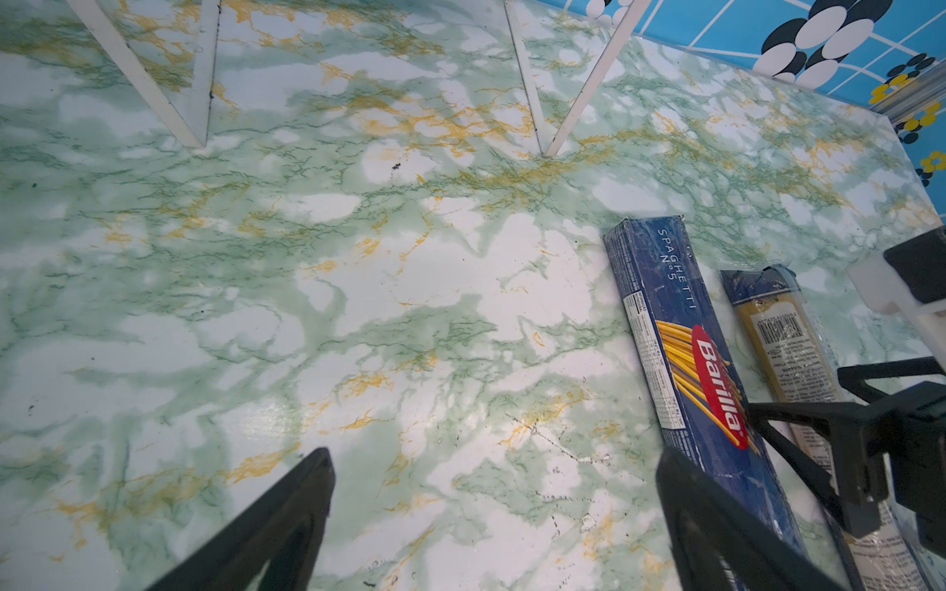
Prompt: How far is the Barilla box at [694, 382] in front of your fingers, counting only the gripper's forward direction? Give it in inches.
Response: 4.8

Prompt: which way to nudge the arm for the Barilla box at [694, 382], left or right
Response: right

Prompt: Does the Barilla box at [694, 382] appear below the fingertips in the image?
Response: no

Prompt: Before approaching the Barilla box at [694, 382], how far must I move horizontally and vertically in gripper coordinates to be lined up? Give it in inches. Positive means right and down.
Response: [5.9, 3.5]

